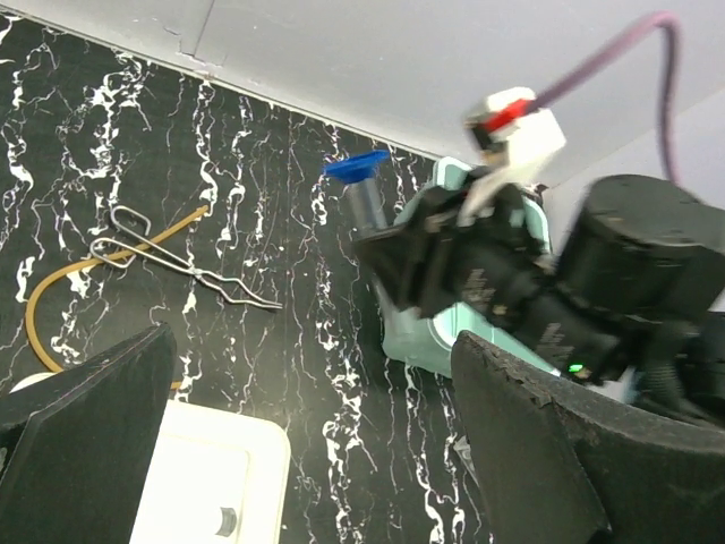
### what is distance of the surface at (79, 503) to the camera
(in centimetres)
8.6 cm

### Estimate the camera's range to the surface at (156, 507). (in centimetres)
46.9 cm

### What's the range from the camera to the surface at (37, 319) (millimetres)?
475 mm

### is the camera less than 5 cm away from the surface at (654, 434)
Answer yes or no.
no

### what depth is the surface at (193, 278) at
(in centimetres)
58.7 cm

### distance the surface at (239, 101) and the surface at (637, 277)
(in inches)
25.3 in

